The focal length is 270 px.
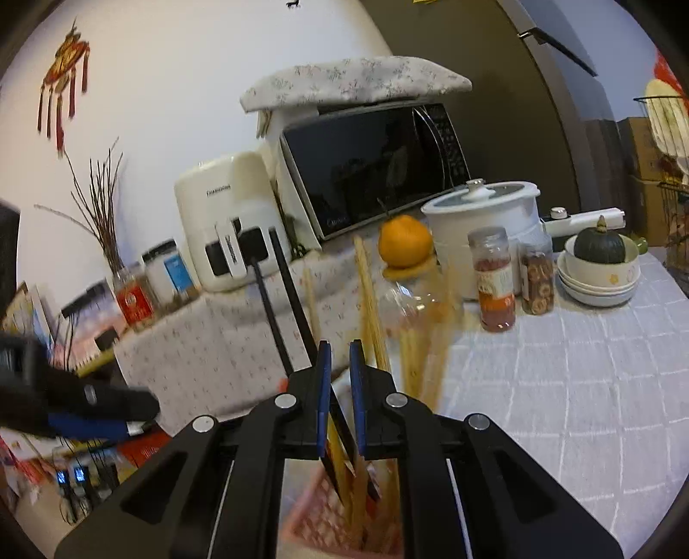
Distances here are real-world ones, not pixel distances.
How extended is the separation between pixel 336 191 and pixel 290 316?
0.926 feet

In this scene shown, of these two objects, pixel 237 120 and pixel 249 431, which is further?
pixel 237 120

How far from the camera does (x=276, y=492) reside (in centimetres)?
4.6

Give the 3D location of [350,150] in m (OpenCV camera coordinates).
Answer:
(0.022, -0.279, 0.501)

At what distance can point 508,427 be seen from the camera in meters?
0.200

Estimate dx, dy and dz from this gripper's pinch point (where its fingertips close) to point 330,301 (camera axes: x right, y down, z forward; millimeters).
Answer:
(-23, 1, 466)

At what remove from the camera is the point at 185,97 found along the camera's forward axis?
60.0 centimetres

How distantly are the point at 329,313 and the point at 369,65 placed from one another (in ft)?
1.946

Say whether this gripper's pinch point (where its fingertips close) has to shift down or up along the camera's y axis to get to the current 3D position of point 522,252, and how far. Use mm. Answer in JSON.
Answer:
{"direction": "up", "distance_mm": 84}

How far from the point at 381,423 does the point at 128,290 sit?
621mm

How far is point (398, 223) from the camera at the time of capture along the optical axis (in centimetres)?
34.9

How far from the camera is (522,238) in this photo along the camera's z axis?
0.324 meters

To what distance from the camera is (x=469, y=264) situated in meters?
0.395

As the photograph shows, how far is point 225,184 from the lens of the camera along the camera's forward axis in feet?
1.600

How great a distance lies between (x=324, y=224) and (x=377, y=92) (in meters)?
0.336

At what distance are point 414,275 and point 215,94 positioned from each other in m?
0.846

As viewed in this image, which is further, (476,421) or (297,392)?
(297,392)

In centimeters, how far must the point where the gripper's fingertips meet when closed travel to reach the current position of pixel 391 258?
25.0

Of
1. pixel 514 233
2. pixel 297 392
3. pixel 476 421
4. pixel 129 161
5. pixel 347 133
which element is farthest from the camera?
pixel 129 161

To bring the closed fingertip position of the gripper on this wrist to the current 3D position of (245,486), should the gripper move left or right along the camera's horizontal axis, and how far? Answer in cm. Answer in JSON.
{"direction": "left", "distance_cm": 2.2}

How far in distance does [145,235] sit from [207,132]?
380 millimetres

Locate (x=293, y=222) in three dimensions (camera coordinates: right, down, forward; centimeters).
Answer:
(-10.7, -14.4, 60.1)

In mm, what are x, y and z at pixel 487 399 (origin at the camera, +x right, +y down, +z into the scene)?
(168, 130, 247)

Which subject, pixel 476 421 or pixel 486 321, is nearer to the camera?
pixel 476 421

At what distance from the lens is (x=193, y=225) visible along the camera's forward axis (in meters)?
0.504

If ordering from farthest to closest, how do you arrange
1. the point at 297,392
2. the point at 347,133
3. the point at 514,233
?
the point at 347,133 > the point at 514,233 > the point at 297,392

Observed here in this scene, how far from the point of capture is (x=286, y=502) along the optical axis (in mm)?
204
